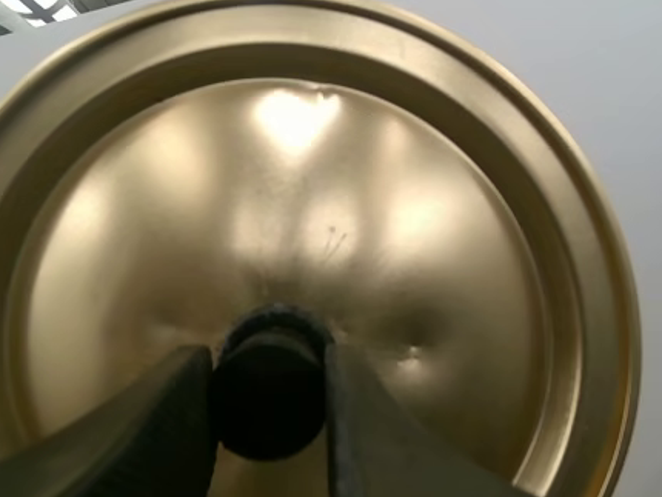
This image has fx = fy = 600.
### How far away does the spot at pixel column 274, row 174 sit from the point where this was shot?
About 171 mm

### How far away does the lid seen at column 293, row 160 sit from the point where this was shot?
About 171 mm

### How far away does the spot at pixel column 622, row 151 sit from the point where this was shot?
About 471 mm

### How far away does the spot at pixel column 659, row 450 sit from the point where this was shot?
About 497 mm

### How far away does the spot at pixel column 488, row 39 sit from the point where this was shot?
About 449 mm

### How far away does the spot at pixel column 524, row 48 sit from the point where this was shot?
About 453 mm

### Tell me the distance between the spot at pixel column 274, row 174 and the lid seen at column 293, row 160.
About 7 mm

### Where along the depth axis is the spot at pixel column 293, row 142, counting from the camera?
About 171 mm

